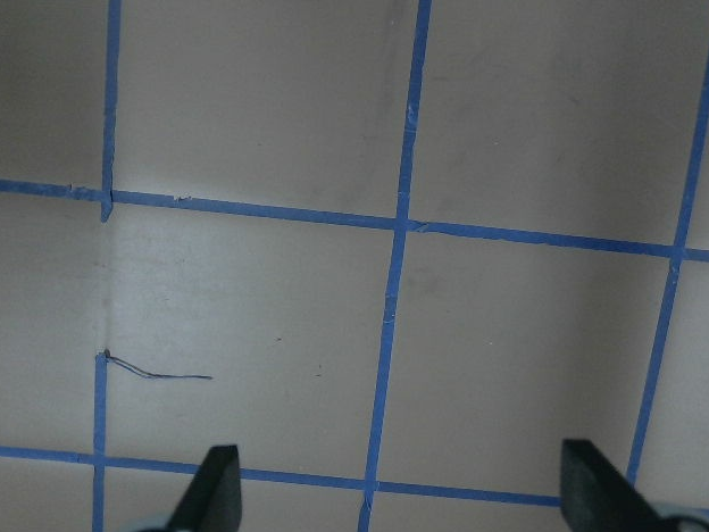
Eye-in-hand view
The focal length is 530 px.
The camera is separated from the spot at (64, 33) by 41.8 cm.
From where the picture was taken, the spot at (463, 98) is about 42.6 cm away.
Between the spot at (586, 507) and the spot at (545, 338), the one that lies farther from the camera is the spot at (545, 338).
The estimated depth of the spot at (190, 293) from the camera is 45.3 cm.
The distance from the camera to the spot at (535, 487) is 48.4 cm.
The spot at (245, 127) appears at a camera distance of 43.0 cm.
